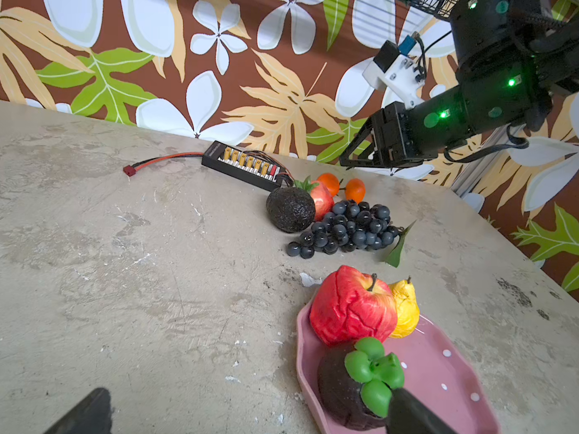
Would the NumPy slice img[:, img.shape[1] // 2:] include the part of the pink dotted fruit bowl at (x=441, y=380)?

Yes.

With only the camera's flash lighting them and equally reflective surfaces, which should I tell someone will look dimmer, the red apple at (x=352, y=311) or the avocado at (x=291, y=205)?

The avocado.

